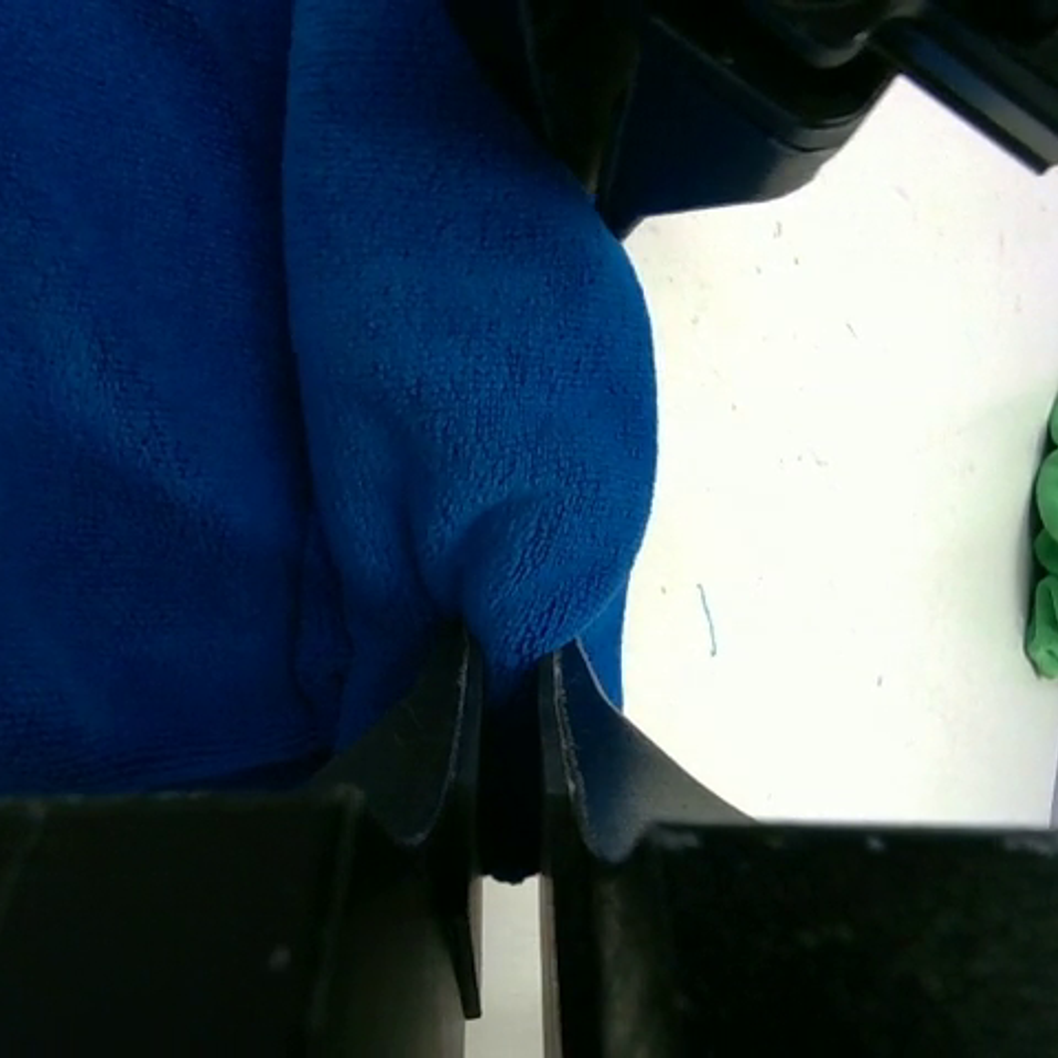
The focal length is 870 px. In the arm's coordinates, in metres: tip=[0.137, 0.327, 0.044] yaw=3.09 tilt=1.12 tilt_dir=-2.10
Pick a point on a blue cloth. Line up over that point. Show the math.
Blue cloth: pixel (230, 369)
Where the gripper would land: (393, 638)
Error right in the image ≈ -0.038 m
Error up in the image ≈ 0.047 m
Image right, in the arm's axes = (cos(yaw), sin(yaw)) = (cos(3.09), sin(3.09)) = (-0.999, 0.052)
Image up, in the arm's axes = (-sin(yaw), cos(yaw)) = (-0.052, -0.999)
Move = error right × image right + error up × image up = -0.038 × (-0.999, 0.052) + 0.047 × (-0.052, -0.999) = (0.036, -0.049) m
New position = tip + move = (0.137, 0.327) + (0.036, -0.049) = (0.173, 0.278) m
Length of the move = √(0.036² + (-0.049)²) = 0.061 m
Lined up already (within 0.02 m)? 0.061 ≥ 0.02, so no
